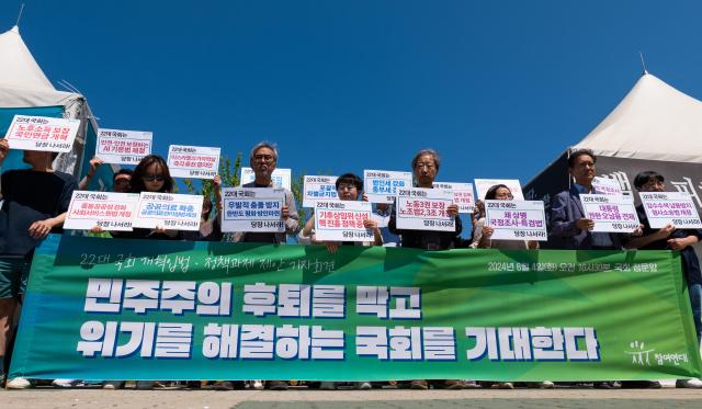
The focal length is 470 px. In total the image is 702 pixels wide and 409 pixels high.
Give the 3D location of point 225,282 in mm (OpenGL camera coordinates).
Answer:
(-964, -598, -3584)

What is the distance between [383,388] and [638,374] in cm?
201

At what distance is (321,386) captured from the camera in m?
3.65

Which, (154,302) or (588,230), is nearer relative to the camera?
(154,302)

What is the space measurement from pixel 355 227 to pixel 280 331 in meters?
0.99

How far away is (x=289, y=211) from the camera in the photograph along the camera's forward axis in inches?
153

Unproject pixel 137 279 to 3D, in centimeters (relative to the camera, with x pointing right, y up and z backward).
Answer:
(-160, -56, -351)

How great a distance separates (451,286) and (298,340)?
1275 mm

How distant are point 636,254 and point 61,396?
14.4 feet

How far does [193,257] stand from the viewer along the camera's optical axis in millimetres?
3627

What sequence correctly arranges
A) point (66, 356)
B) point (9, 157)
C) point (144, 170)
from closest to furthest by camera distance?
point (66, 356), point (144, 170), point (9, 157)

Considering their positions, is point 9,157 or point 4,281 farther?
point 9,157

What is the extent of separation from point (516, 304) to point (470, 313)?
1.30ft

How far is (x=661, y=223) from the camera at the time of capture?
13.5 ft

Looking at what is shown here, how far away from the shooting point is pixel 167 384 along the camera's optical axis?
3.82 metres

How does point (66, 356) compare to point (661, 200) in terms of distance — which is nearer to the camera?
point (66, 356)

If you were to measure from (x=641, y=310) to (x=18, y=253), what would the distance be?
4.87 m

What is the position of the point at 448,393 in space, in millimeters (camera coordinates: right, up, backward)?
(648, -1258, -3115)

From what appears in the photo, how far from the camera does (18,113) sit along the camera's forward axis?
5500 millimetres

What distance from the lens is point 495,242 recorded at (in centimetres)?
440

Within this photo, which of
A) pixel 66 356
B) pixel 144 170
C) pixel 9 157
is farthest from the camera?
pixel 9 157

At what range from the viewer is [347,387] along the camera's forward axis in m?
3.59

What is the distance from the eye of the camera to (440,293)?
147 inches
